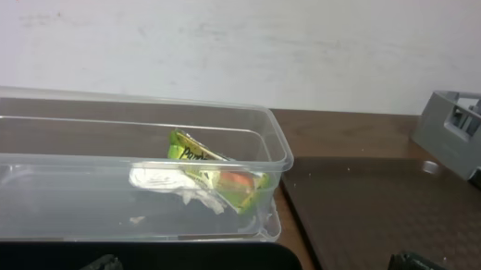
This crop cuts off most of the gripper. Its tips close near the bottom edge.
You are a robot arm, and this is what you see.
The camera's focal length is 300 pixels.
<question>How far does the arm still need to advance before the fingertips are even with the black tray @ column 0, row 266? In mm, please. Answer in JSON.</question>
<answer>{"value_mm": 102}</answer>
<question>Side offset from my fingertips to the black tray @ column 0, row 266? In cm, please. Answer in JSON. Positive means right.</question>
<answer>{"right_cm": -19.9}</answer>
